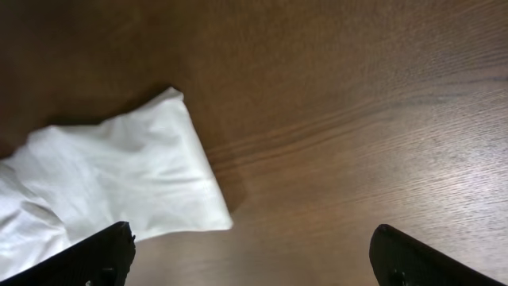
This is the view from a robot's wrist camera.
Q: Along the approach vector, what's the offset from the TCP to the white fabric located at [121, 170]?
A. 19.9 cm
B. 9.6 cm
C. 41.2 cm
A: A.
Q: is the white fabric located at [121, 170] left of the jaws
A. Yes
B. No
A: A.
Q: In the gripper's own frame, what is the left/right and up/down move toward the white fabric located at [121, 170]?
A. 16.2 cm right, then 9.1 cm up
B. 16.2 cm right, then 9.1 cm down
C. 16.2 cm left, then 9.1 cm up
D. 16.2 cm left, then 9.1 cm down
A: D.
